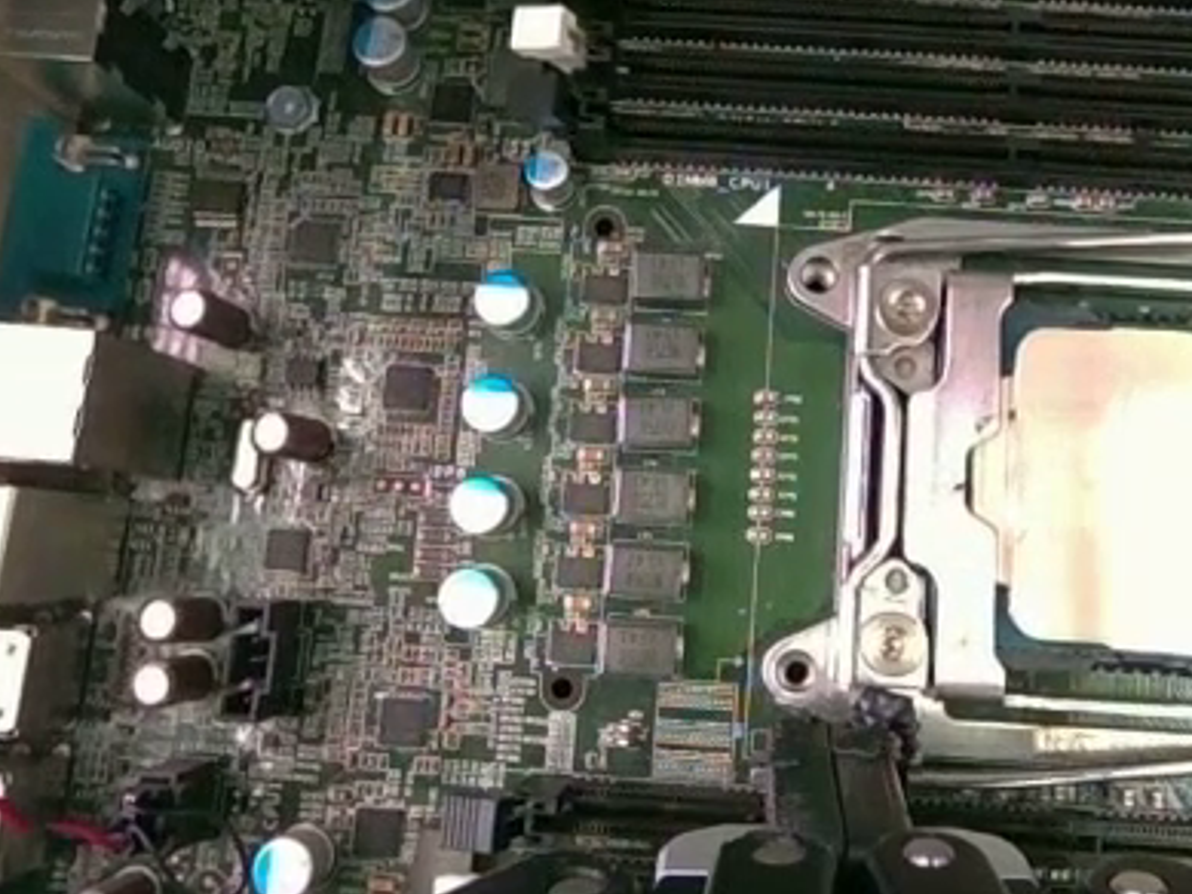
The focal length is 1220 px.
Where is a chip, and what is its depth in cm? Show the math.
Pixel: (638, 647)
Endpoints: (602, 647), (681, 647)
Apparent size = 681 - 602 = 79 px
Real size ~ 1.1 cm
Distance = focal length * real size / apparent size = 1220 * 1.1 / 79 = 17.0 cm
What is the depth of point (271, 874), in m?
0.156
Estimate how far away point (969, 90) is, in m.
0.184
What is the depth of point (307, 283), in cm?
18.2
